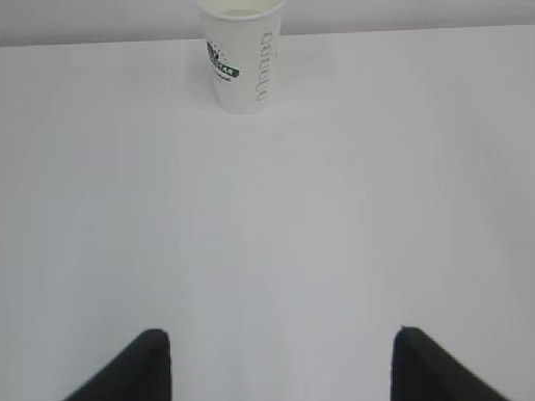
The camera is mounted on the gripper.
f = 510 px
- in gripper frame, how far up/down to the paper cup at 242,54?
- up 56 mm
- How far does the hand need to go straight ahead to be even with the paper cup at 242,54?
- 402 mm
